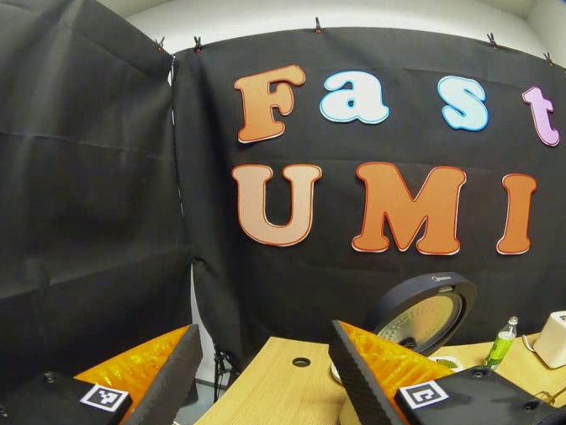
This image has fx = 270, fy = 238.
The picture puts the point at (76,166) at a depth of 551 mm.
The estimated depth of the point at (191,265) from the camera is 1111 mm.
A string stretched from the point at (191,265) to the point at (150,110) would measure 763 mm.
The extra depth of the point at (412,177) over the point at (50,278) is 371 mm.
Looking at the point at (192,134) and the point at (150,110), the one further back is the point at (192,134).
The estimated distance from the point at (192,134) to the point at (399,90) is 843 mm.
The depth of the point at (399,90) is 809 mm.
